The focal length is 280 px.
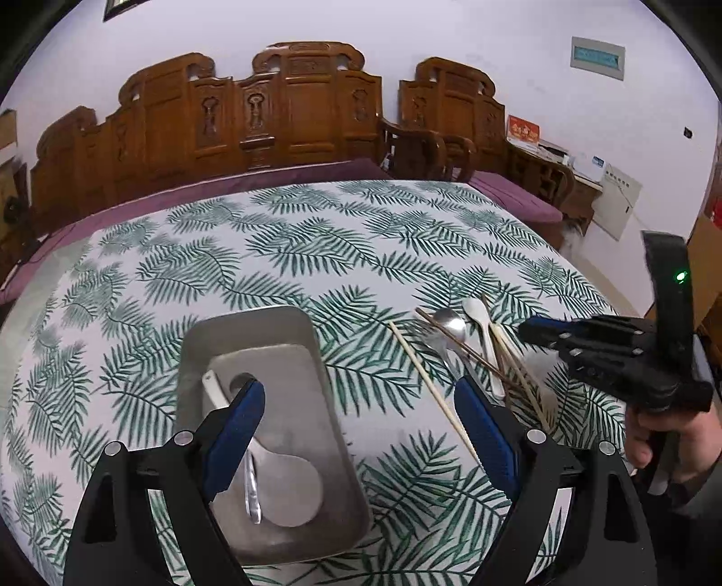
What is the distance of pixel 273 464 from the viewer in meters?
0.172

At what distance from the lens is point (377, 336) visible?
302 mm

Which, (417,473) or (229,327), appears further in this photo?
(229,327)

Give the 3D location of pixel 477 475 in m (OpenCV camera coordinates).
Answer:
(0.101, 0.146, 0.192)

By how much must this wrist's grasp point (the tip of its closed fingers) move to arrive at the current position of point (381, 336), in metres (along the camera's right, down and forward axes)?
(0.023, -0.001, 0.173)

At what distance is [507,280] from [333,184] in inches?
18.58

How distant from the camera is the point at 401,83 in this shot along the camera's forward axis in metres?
1.059

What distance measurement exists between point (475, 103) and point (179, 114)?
154.1 cm

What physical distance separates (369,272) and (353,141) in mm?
1065

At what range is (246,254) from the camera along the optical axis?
0.402 m

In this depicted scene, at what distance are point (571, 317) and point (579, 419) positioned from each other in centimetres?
18.8

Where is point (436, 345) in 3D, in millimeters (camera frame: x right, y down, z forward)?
(84, 44, 298)

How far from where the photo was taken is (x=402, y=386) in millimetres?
259

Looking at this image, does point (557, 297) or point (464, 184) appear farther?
point (464, 184)

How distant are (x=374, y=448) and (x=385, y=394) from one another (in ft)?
0.180

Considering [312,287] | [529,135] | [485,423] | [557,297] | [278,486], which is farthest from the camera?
[529,135]

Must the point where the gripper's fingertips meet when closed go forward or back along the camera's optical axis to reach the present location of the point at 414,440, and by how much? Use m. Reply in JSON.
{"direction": "forward", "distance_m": 0.087}

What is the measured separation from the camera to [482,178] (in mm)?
1186

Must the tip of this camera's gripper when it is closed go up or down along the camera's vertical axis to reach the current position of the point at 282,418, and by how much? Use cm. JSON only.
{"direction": "down", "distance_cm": 6.3}

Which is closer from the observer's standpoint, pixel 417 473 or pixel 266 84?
pixel 417 473

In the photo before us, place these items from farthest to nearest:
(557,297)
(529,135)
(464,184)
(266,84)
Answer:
1. (529,135)
2. (266,84)
3. (464,184)
4. (557,297)

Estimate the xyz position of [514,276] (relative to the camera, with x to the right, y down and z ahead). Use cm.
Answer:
(25.6, -5.0, 41.1)

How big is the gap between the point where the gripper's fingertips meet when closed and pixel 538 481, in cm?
9.3

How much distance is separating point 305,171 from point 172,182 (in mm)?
645

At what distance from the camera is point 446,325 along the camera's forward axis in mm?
295

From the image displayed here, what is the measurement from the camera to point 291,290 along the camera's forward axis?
0.349 m

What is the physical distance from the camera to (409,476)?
0.638 feet
